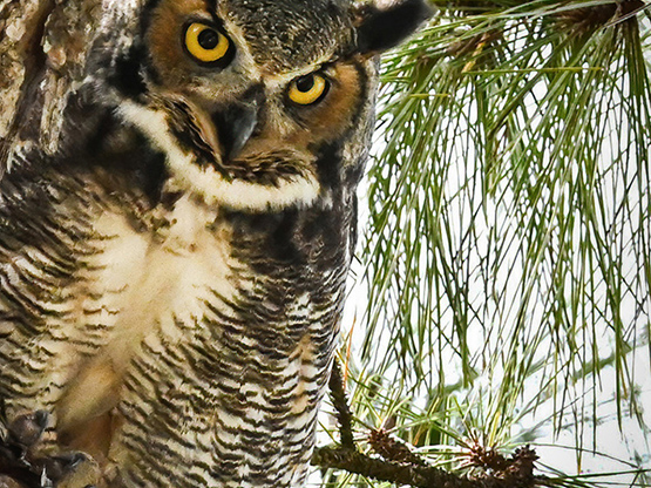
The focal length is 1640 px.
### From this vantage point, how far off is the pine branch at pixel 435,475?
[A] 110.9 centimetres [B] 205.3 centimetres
A

